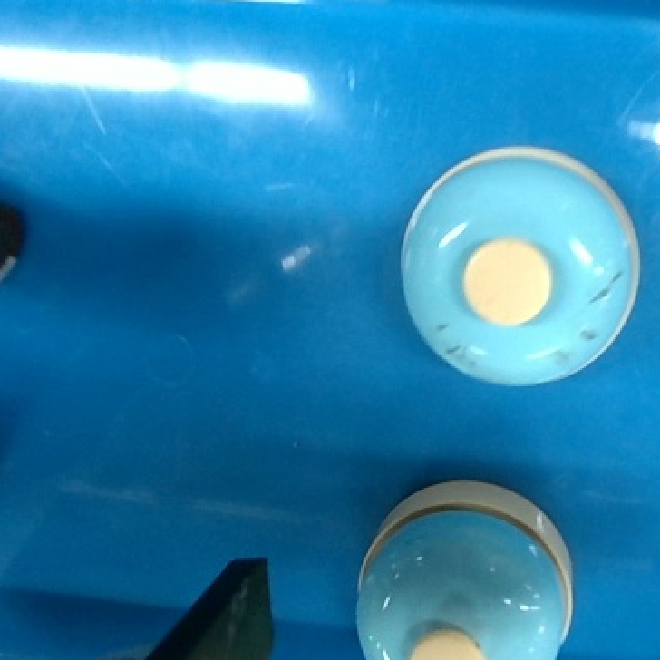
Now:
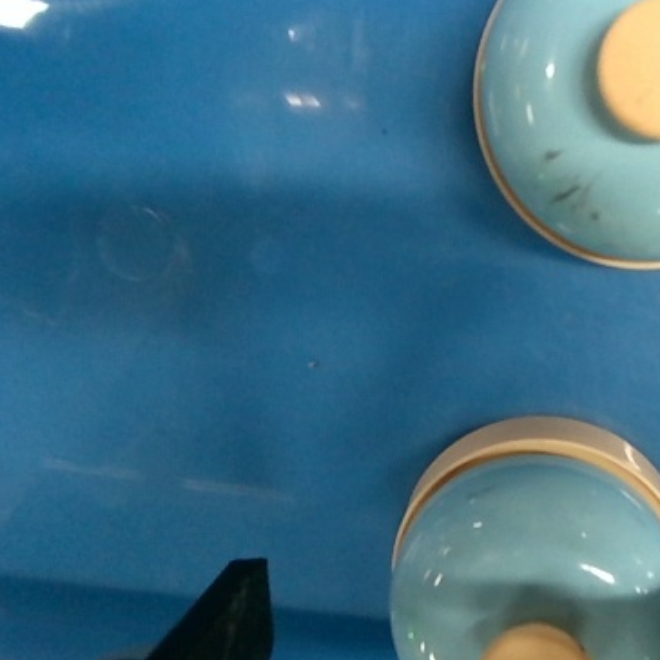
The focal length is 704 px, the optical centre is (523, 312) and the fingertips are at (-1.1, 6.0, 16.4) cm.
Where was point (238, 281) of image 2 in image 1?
[242, 385]
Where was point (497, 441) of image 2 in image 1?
[436, 499]
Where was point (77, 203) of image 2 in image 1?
[130, 333]
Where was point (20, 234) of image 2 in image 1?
[88, 352]
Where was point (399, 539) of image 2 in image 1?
[364, 566]
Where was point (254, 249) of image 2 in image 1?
[253, 363]
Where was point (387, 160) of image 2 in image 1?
[349, 304]
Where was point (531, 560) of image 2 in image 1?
[452, 584]
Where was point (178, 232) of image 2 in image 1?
[199, 352]
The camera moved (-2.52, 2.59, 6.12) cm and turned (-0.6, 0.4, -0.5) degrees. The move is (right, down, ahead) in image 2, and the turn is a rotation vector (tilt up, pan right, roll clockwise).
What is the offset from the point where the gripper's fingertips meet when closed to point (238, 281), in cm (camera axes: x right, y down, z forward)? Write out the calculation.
Same point in image 1: (242, 385)
Lens distortion: small
Corrected for the turn = (242, 385) rotated by (0.6, -0.4, 0.5) degrees = (236, 375)
Parallax in y = 375 − 281 = 94 px
Pixels from centre = 375 − 312 = 63 px
Depth = (focal length × move down − pixels from centre × move ahead) ÷ parallax = (704 × 2.59 − 63 × 6.12) ÷ 94 = (1823.36 − 385.56) ÷ 94 = 1437.8 ÷ 94 = 15.3 cm
Right of the camera = (x − centre x) × depth ÷ focal length = (238 − 523) × 15.3 ÷ 704 = -6.2 cm
Down from the camera = (y − centre y) × depth ÷ focal length = (281 − 312) × 15.3 ÷ 704 = -0.7 cm
From the fingertips = (right, down, depth) − fingertips = (-6.2, -0.7, 15.3) − (-1.1, 6.0, 16.4) = (-5.1, -6.7, -1.1) cm
Between the fingers? no
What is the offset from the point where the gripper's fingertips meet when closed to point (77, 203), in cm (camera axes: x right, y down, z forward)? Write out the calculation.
Same point in image 1: (130, 333)
Lens distortion: small
Corrected for the turn = (130, 333) rotated by (0.6, -0.4, 0.5) degrees = (123, 322)
Parallax in y = 322 − 203 = 119 px
Pixels from centre = 322 − 312 = 10 px
Depth = (focal length × move down − pixels from centre × move ahead) ÷ parallax = (704 × 2.59 − 10 × 6.12) ÷ 119 = (1823.36 − 61.2) ÷ 119 = 1762.16 ÷ 119 = 14.8 cm
Right of the camera = (x − centre x) × depth ÷ focal length = (77 − 523) × 14.8 ÷ 704 = -9.4 cm
Down from the camera = (y − centre y) × depth ÷ focal length = (203 − 312) × 14.8 ÷ 704 = -2.3 cm
From the fingertips = (right, down, depth) − fingertips = (-9.4, -2.3, 14.8) − (-1.1, 6.0, 16.4) = (-8.3, -8.3, -1.6) cm
Between the fingers? no
